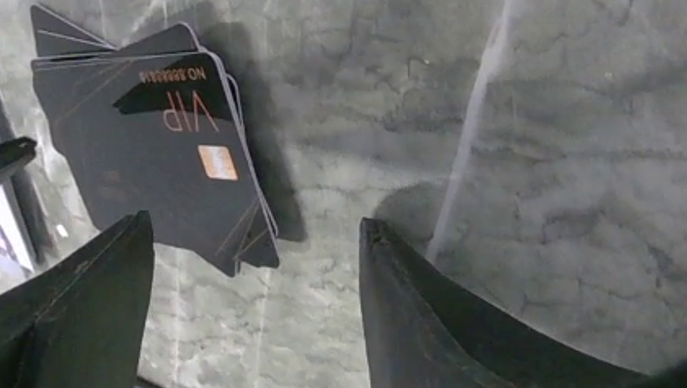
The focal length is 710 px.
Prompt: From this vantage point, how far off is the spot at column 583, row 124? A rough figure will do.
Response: 4 in.

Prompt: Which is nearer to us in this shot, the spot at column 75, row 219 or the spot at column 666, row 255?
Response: The spot at column 666, row 255.

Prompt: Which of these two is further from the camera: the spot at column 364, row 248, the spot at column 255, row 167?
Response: The spot at column 255, row 167.

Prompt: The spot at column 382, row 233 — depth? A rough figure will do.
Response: 5 in.

